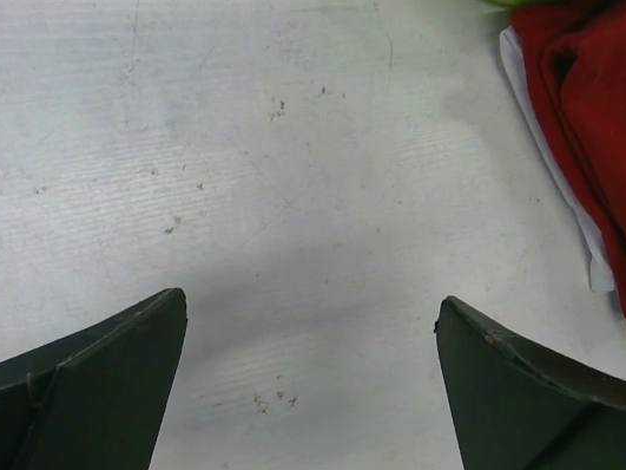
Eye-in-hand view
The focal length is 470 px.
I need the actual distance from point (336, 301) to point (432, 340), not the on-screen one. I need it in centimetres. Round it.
6
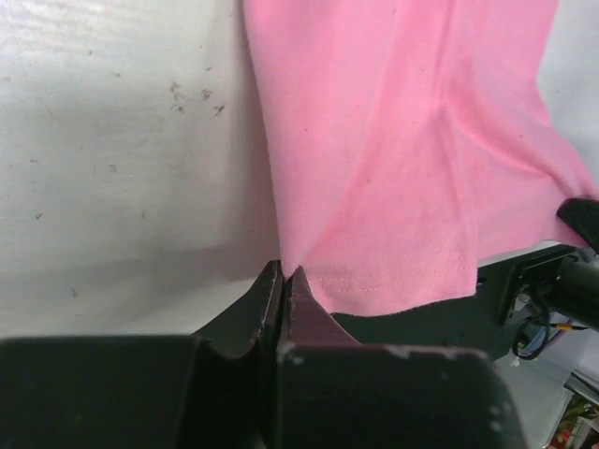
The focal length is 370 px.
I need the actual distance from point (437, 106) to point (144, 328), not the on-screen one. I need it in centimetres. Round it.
19
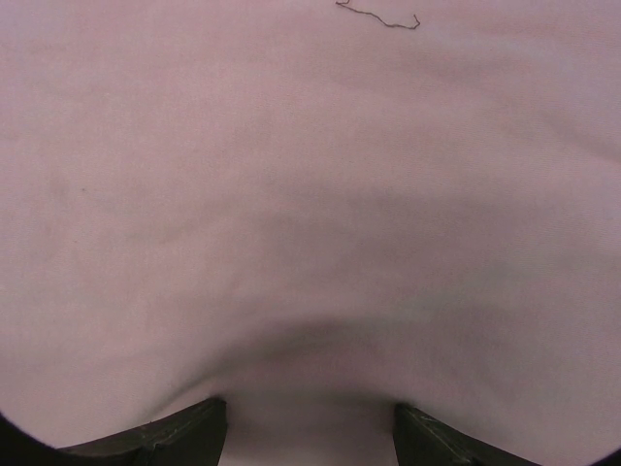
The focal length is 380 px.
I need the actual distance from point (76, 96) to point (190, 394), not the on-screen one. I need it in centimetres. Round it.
11
